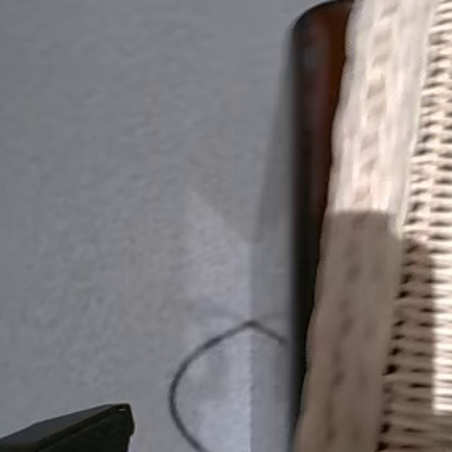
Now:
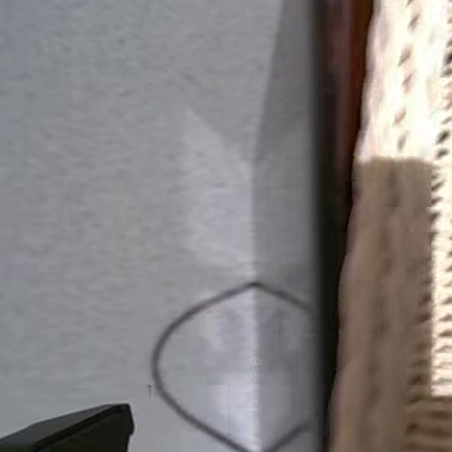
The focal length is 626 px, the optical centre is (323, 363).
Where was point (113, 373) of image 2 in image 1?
hidden
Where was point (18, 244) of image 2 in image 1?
[26, 316]
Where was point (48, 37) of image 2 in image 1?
[62, 123]
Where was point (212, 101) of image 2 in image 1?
[214, 183]
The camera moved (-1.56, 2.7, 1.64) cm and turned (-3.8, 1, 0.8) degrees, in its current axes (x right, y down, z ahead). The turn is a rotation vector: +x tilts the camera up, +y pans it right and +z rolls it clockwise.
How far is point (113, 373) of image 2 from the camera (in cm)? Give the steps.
Same point in image 1: hidden, so can't triangulate
Estimated depth: about 54.7 cm
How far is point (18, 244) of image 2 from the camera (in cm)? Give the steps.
Same point in image 1: (26, 316)
Lens distortion: small
Corrected for the turn = (26, 316) rotated by (3.8, -1, -0.8) degrees = (9, 278)
Parallax in y = 278 - 244 = 34 px
Pixels from centre = 278 - 363 = -85 px
Depth = (focal length * move down - pixels from centre * move ahead) / parallax = (626 * 2.7 - (-85) * 1.64) / 34 = (1690.2 - (-139.4)) / 34 = 1829.6 / 34 = 53.8 cm
